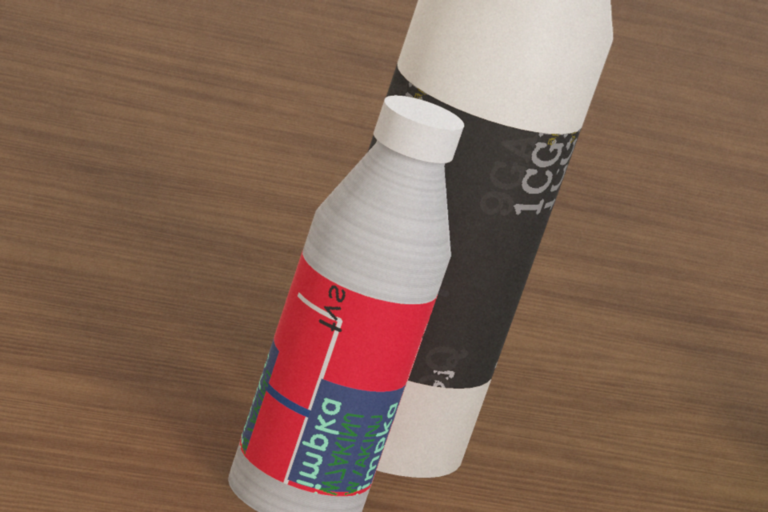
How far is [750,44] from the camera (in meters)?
2.039

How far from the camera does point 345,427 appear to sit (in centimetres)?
104.1

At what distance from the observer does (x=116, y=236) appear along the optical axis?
1275mm

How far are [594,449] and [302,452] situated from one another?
21.3 cm

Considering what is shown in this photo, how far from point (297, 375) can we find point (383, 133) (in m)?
0.095

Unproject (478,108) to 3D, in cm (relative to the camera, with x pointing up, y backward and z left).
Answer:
(5.6, -107.6, -3.6)

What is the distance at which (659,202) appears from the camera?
1596 mm

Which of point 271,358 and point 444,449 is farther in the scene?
point 444,449

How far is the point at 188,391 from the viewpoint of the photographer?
3.735ft

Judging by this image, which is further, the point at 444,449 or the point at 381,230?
the point at 444,449

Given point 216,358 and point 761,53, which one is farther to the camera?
point 761,53

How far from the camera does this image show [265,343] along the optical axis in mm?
1212

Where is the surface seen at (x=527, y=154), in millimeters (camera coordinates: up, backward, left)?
(38, -1085, -55)

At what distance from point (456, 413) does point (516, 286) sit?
2.20 inches

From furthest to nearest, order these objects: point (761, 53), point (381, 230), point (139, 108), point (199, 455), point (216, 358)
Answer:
point (761, 53) → point (139, 108) → point (216, 358) → point (199, 455) → point (381, 230)

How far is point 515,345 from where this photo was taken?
4.290ft

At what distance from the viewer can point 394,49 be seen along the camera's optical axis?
5.646 ft

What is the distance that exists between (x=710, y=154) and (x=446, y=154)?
2.380 feet

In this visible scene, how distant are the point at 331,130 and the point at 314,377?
1.657 feet

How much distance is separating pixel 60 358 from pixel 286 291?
0.173 metres

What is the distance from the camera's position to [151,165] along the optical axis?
1.381 m

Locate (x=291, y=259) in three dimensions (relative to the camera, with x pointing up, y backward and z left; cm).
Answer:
(-0.2, -132.0, 4.3)

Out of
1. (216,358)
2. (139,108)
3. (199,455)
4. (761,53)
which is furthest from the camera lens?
(761,53)
